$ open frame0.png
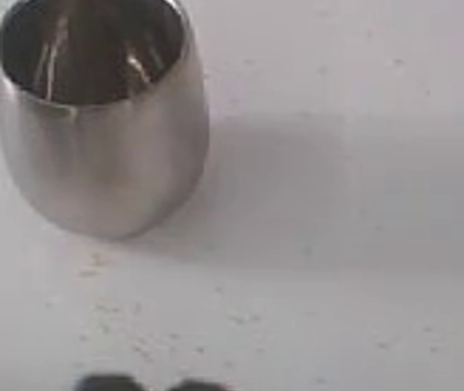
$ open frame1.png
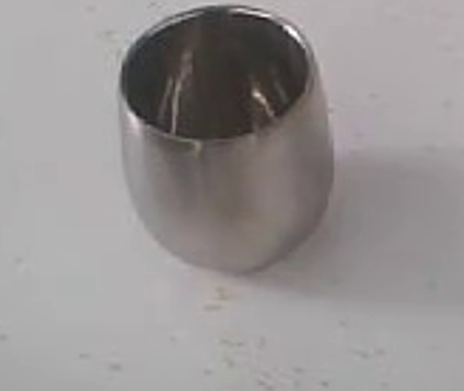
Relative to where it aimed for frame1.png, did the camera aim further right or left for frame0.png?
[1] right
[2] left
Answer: [1]
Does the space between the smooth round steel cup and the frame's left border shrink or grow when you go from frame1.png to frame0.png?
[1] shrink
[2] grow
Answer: [1]
